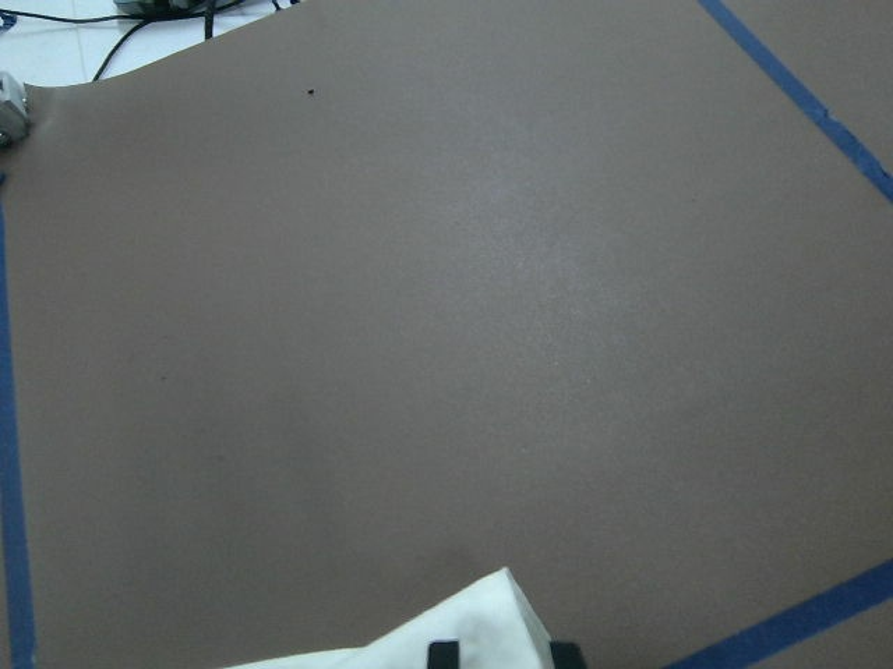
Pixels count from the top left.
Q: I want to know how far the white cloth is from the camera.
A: About 19.0 cm.
